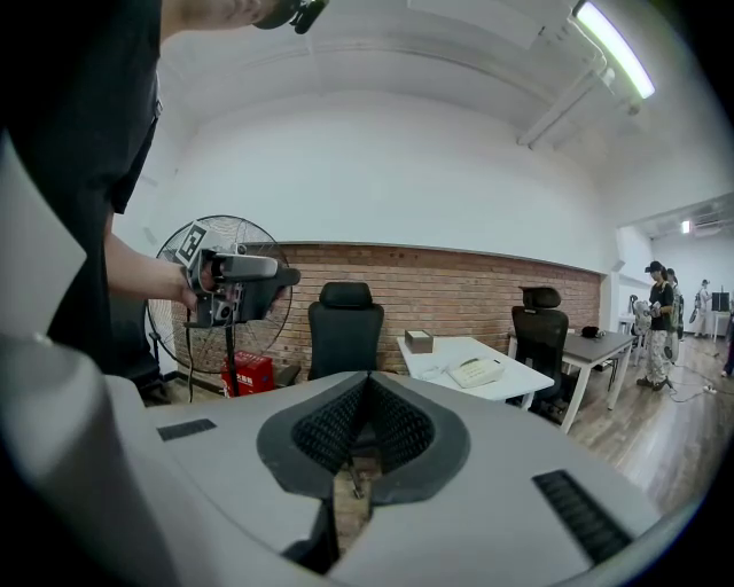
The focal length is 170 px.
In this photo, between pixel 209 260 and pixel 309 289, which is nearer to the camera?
pixel 209 260

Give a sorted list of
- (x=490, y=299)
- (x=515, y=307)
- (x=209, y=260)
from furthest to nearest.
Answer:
(x=490, y=299) > (x=515, y=307) > (x=209, y=260)

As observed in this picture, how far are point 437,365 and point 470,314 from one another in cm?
76.0

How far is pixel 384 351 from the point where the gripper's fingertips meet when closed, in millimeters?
1290

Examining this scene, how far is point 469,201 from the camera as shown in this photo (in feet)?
3.981

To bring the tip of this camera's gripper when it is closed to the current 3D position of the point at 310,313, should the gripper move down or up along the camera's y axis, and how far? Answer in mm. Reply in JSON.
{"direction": "down", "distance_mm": 136}

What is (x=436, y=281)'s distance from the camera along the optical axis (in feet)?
4.355

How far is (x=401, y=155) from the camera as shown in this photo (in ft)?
3.988

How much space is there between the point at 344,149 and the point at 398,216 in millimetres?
748

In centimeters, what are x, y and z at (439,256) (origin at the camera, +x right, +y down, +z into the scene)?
(57.7, -24.6, 133.3)

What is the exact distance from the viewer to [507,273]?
133.8 centimetres

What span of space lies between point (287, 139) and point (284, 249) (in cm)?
104.8

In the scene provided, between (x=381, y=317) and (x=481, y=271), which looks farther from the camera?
(x=481, y=271)

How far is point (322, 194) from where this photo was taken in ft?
3.973

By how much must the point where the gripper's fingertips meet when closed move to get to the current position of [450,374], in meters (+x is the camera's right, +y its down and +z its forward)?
(0.354, 0.322, 0.546)

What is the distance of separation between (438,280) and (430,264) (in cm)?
14.4

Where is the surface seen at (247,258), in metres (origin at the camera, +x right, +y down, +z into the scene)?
(-0.140, -0.032, 0.175)

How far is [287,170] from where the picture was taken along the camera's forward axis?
120.7 centimetres

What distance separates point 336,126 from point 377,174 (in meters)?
0.669

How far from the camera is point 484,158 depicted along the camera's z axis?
122.1 cm

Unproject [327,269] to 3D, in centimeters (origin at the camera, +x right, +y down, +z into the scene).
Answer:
(-32.1, -12.9, 132.5)

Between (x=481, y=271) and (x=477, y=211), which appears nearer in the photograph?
(x=477, y=211)

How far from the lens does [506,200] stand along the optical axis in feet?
3.989

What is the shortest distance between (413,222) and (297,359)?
1.412 m

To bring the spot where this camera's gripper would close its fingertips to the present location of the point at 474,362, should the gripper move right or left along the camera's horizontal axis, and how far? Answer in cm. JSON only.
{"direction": "right", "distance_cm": 47.8}

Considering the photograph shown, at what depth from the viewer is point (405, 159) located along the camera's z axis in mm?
1215

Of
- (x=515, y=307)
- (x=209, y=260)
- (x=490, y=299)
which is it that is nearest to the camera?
(x=209, y=260)
